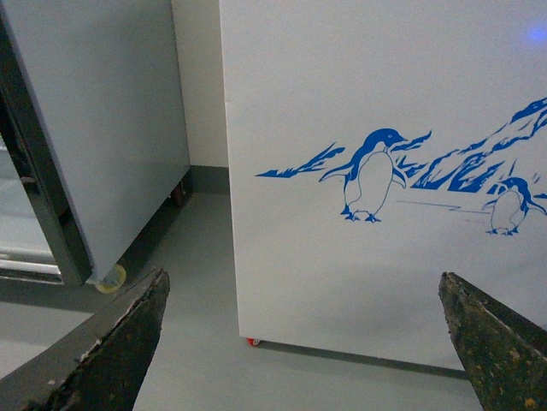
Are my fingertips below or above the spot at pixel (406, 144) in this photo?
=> below
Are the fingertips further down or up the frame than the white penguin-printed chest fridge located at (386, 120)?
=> down
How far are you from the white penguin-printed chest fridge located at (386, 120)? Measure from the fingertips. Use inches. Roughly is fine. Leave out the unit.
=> 11
